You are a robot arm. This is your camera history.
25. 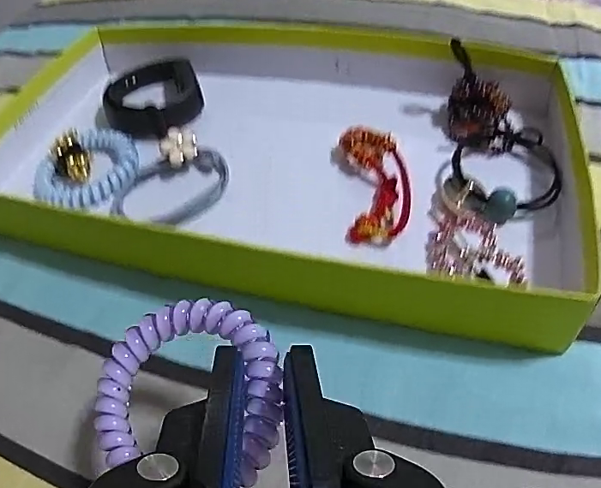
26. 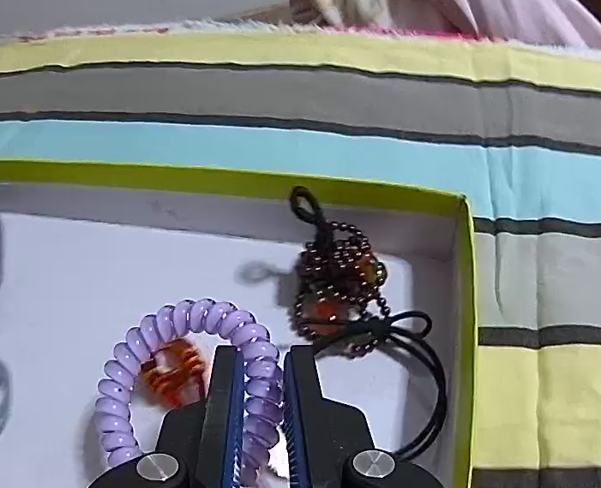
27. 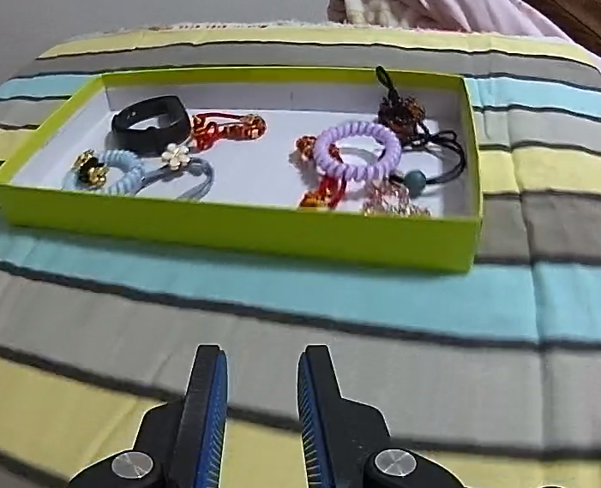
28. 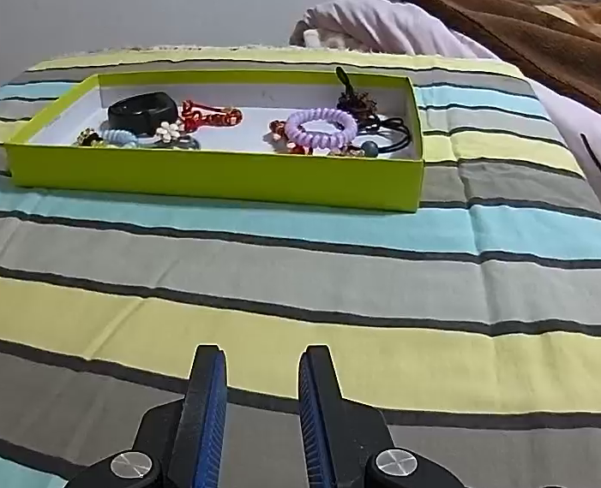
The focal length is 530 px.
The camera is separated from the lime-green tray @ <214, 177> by 31 cm.
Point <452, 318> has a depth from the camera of 24 cm.
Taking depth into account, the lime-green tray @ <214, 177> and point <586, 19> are 90 cm apart.
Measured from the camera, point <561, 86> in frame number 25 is 23 cm away.
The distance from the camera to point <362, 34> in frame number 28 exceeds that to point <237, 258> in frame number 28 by 49 cm.
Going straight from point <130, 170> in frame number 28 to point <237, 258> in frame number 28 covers 10 cm.
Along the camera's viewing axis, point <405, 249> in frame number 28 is 28 cm out.
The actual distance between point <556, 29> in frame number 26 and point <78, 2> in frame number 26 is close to 111 cm.
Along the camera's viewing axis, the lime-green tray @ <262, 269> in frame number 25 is 18 cm out.
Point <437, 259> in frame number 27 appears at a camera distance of 25 cm.
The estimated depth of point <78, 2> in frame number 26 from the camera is 109 cm.
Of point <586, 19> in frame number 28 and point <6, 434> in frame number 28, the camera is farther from point <586, 19> in frame number 28.
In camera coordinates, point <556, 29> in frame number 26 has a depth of 36 cm.
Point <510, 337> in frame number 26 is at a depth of 18 cm.
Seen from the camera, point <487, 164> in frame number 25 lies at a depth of 23 cm.
